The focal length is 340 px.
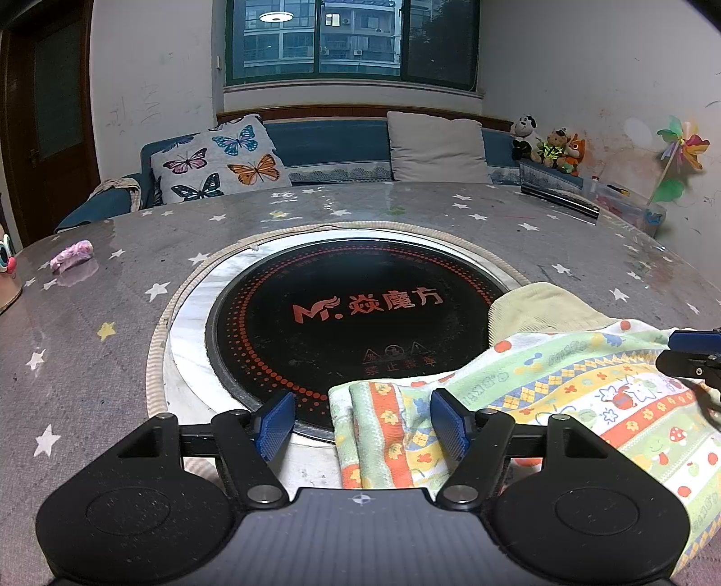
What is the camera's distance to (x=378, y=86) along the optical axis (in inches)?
80.85

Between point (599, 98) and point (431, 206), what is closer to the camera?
point (431, 206)

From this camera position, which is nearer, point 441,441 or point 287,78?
point 441,441

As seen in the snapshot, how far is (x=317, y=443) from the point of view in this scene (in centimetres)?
15.0

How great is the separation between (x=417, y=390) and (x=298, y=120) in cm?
195.4

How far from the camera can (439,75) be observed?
2225 millimetres

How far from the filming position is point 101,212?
39.10 inches

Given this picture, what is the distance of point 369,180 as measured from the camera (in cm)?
175.4

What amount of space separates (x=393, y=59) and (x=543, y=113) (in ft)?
4.09

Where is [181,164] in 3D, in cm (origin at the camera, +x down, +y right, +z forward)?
(-69.4, -83.0, 125.8)

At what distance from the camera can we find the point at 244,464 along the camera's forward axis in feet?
0.23

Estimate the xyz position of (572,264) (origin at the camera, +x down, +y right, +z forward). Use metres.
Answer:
(-0.057, 0.231, 0.314)

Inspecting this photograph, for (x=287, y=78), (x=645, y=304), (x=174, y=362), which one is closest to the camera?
(x=174, y=362)

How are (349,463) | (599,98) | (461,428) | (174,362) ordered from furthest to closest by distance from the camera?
1. (599,98)
2. (174,362)
3. (349,463)
4. (461,428)

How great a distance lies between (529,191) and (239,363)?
1.958ft

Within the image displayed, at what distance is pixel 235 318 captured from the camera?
22.9cm

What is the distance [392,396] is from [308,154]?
69.32 inches

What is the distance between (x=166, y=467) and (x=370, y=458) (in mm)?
83

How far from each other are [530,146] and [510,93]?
24.57 inches

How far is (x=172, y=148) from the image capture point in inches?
50.52

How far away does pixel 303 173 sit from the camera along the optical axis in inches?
64.32

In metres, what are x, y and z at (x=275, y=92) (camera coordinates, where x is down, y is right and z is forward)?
(-1.564, -0.612, 1.906)
